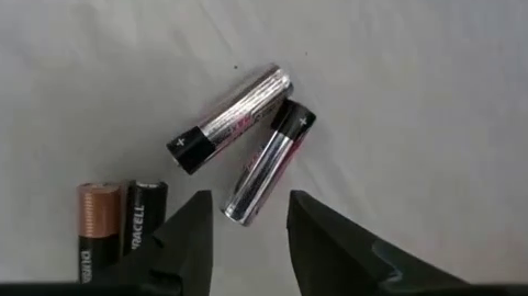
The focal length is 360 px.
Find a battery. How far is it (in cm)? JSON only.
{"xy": [264, 91], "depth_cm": 12.9}
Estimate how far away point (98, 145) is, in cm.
13.1
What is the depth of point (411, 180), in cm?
16.3
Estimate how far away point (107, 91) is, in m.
0.128
